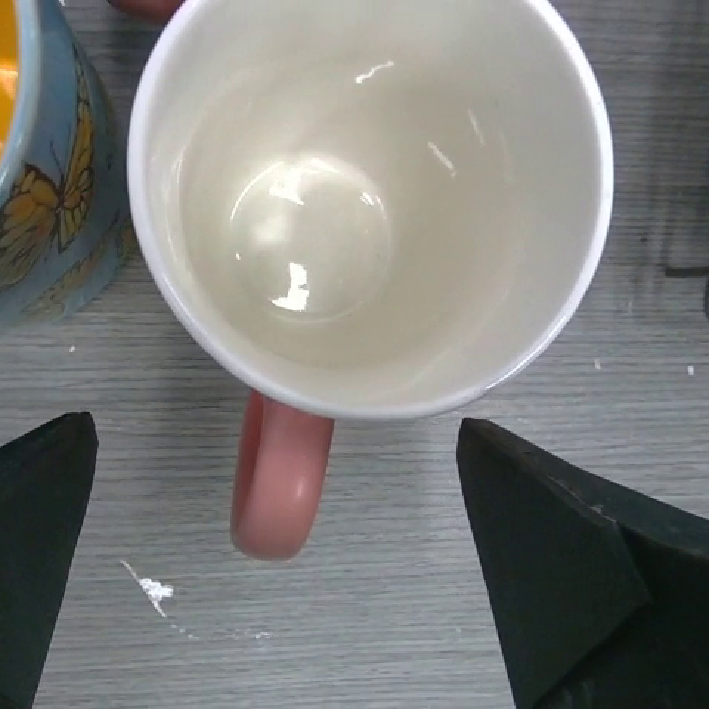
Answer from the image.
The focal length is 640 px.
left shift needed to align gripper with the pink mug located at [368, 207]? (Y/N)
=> N
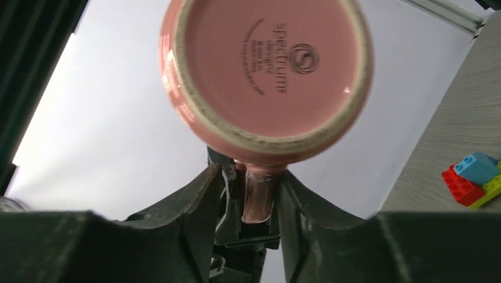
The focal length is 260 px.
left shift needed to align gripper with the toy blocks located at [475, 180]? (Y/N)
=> N
